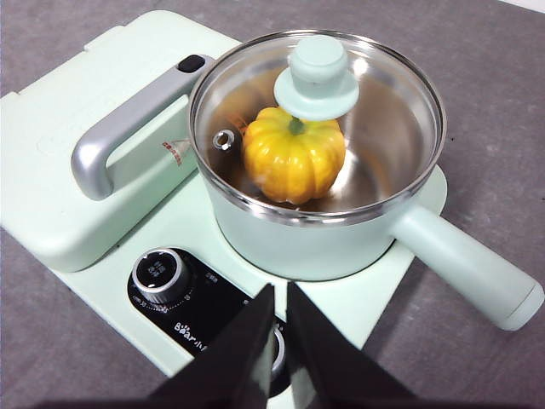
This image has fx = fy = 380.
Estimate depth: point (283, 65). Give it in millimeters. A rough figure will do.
288 millimetres, roughly.
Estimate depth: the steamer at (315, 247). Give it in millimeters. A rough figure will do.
227 millimetres, roughly.
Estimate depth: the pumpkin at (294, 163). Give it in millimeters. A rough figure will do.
272 millimetres, roughly.
